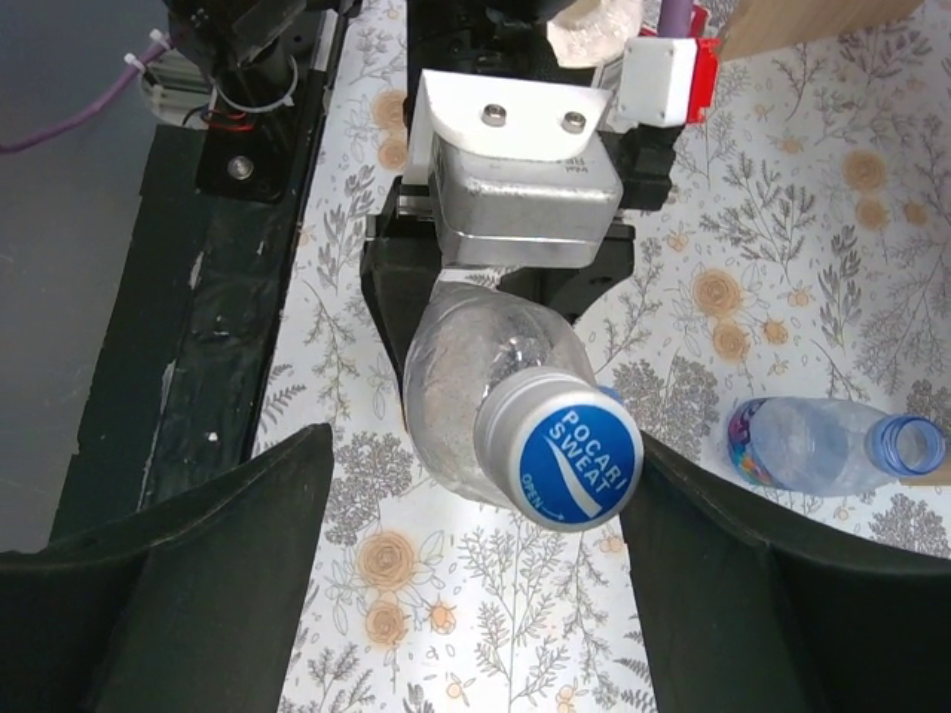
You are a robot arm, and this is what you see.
**For alignment with the gripper, which side of the frame should the blue label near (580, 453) be shifted toward?**
left

**what move in the camera's directions, left/right, up/down and forward/back, gets the bottle near (513, 427) to where the blue label near (580, 453) is?**
13 mm to the right, 5 mm down and 1 mm back

